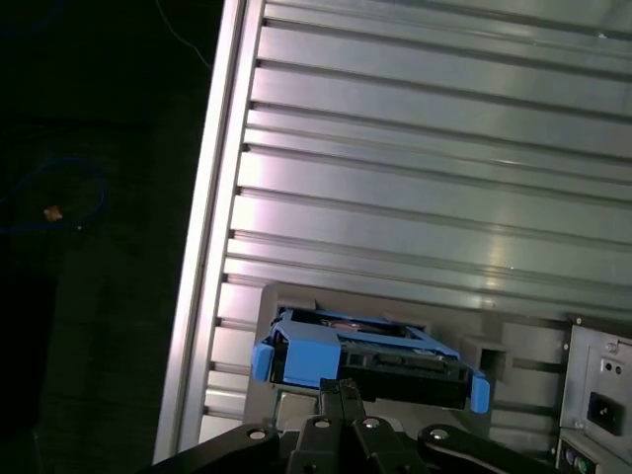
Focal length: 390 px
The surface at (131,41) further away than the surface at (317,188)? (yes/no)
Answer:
Yes
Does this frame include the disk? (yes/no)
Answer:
Yes
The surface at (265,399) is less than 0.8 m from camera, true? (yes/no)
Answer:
Yes
